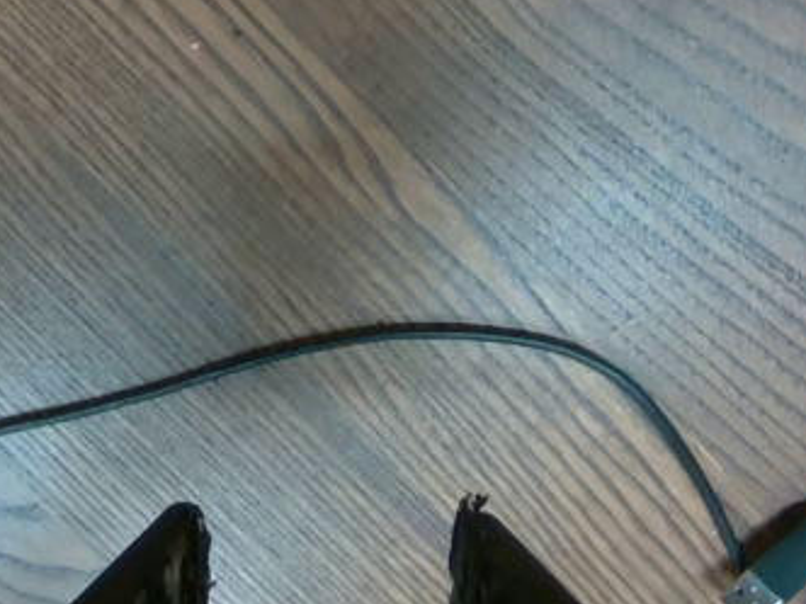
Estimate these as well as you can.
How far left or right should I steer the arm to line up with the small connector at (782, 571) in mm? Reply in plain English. The TCP must translate sideways to align with the small connector at (782, 571), by 133 mm to the right.
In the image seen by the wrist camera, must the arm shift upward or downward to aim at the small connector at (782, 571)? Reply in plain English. In my own camera frame, to point at the small connector at (782, 571) I have to go down.
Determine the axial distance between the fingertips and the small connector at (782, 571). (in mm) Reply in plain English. Looking down the gripper's axis, the fingertips are behind the small connector at (782, 571) by 100 mm.
